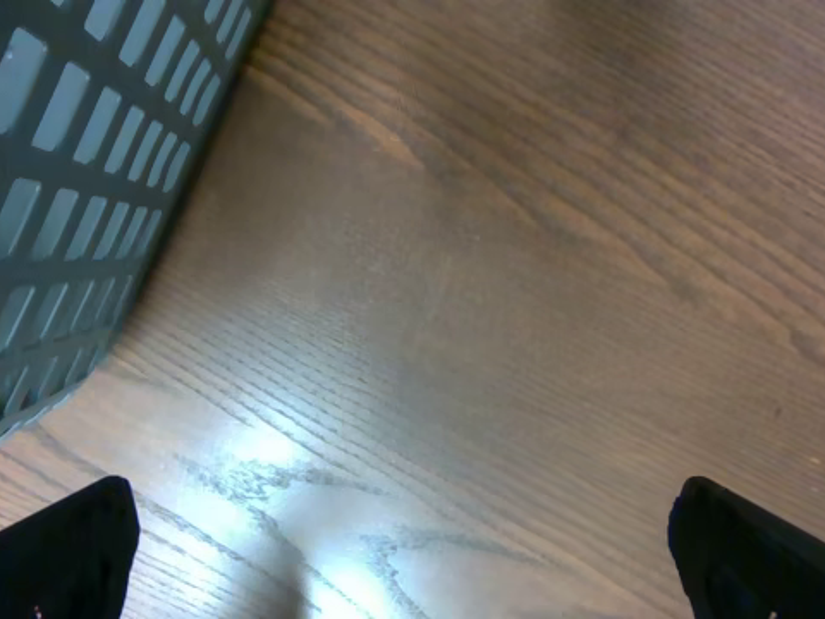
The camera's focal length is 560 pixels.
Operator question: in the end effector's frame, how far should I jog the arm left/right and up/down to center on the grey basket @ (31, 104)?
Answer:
Shift 9.9 cm left and 5.7 cm up.
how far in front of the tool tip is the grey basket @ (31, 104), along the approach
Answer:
The grey basket @ (31, 104) is 8.7 cm ahead.
